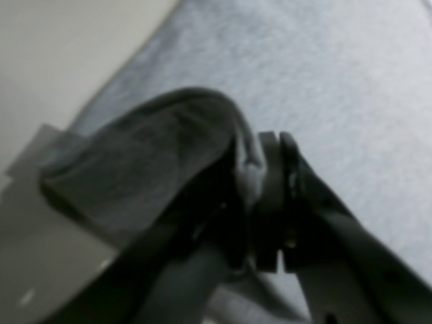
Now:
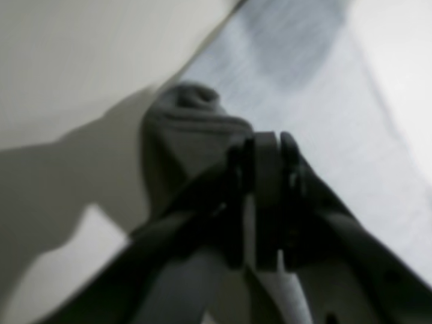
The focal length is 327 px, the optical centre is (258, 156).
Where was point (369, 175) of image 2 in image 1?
[408, 74]
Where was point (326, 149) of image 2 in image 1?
[356, 41]
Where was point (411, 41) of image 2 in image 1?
out of view
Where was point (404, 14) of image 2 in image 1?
out of view
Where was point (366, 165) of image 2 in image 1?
[404, 63]
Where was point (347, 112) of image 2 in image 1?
[380, 4]
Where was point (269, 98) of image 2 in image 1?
out of view
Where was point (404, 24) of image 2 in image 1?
out of view
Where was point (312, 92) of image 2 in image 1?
out of view
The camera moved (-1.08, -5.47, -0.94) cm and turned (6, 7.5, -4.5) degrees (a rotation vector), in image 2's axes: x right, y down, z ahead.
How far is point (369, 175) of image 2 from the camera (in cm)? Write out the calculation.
Same point in image 1: (408, 74)
Lens distortion: small
Corrected for the turn = (408, 74) rotated by (-6, -7.5, 4.5) degrees = (361, 122)
Shift in y = 122 − 175 = -53 px
Pixels from centre = 122 − 156 = -34 px
Depth = (focal length × move down − pixels from centre × move ahead) / shift = (327 × (-5.47) − (-34) × (-0.94)) / (-53) = (-1788.69 − 31.96) / (-53) = -1820.65 / (-53) = 34.4 cm
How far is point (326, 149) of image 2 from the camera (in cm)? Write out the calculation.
Same point in image 1: (356, 41)
Lens distortion: small
Corrected for the turn = (356, 41) rotated by (-6, -7.5, 4.5) degrees = (316, 87)
Shift in y = 87 − 149 = -62 px
Pixels from centre = 87 − 156 = -69 px
Depth = (focal length × move down − pixels from centre × move ahead) / shift = (327 × (-5.47) − (-69) × (-0.94)) / (-62) = (-1788.69 − 64.86) / (-62) = -1853.55 / (-62) = 29.9 cm
